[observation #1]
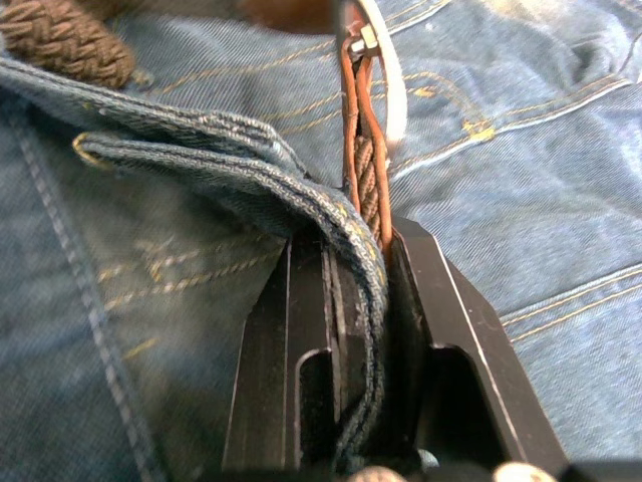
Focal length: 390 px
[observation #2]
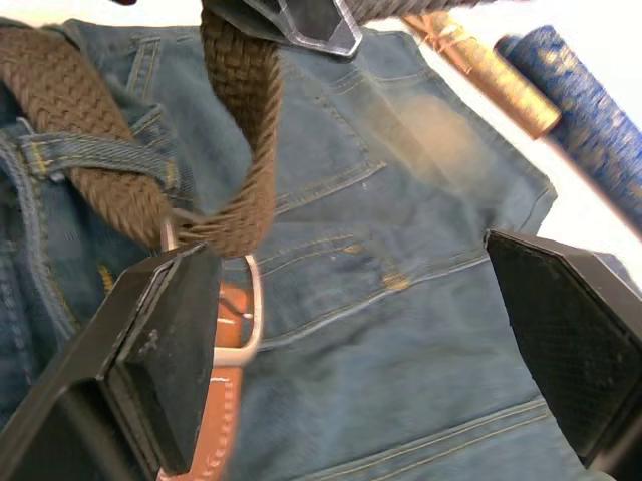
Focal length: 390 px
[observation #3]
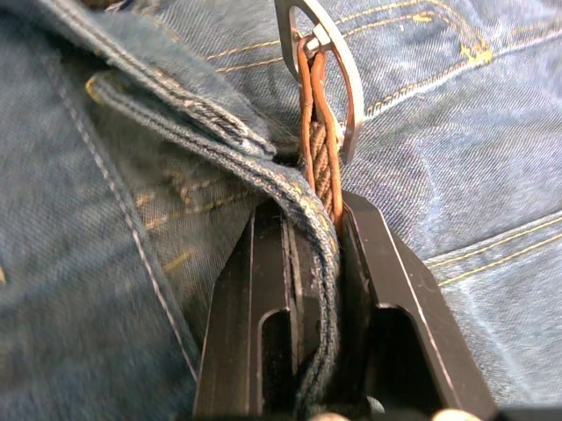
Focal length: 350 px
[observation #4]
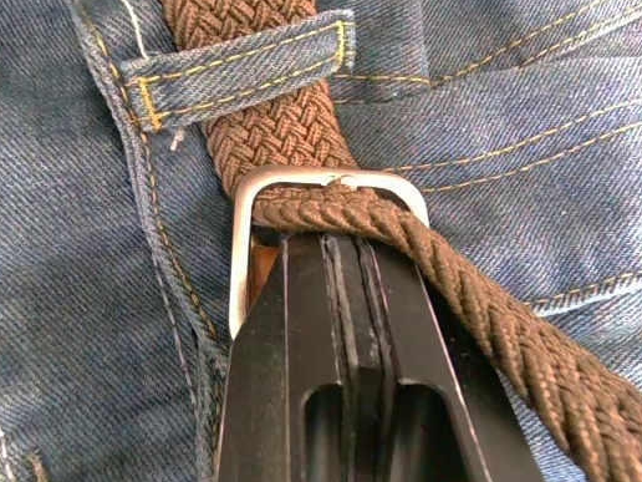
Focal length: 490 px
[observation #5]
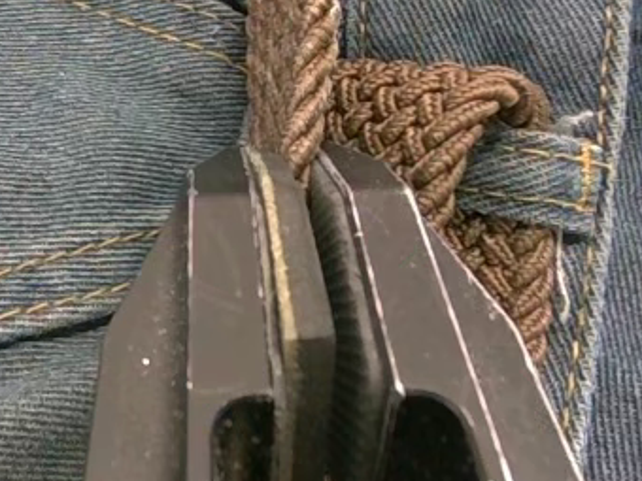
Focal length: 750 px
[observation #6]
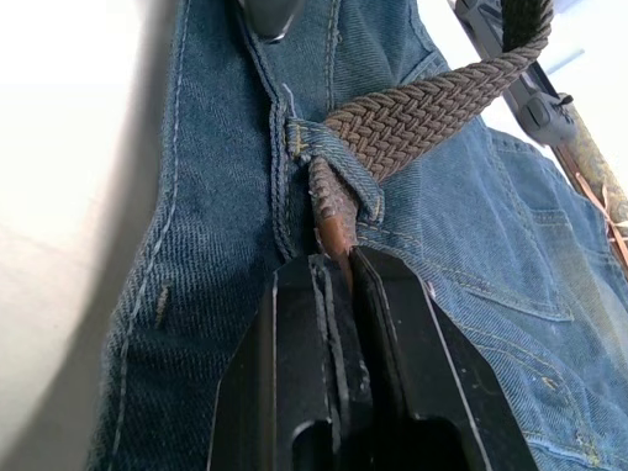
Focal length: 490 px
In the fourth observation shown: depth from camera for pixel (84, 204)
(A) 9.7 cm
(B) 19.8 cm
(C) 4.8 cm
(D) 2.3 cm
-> (A)
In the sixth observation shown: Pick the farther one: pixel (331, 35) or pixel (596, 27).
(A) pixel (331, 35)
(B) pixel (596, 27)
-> (B)
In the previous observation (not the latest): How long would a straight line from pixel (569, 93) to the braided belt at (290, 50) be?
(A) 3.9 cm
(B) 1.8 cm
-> (A)
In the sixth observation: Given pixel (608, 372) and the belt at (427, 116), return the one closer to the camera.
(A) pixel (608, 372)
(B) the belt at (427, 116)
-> (B)
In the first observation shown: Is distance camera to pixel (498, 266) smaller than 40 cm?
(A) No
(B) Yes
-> (B)
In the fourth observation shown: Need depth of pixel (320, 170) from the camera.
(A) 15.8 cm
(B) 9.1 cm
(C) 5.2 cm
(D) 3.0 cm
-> (B)
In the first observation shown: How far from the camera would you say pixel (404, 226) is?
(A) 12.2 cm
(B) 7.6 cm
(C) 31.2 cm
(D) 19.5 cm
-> (B)
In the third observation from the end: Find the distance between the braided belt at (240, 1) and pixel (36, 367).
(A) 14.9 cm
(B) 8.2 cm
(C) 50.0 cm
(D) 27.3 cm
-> (B)
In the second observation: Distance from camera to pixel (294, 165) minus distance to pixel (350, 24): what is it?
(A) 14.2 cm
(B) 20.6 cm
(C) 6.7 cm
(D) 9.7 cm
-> (A)
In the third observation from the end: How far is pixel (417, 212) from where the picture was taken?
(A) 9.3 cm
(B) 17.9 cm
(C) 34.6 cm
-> (A)
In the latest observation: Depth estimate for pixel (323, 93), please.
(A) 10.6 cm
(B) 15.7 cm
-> (B)
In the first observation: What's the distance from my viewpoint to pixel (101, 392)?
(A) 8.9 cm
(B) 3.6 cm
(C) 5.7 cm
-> (A)
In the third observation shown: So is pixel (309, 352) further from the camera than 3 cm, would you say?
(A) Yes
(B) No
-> (A)
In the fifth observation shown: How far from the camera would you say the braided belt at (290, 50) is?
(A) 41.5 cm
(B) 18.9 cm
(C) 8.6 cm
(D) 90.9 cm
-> (C)
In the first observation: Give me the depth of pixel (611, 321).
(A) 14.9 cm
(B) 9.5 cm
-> (A)
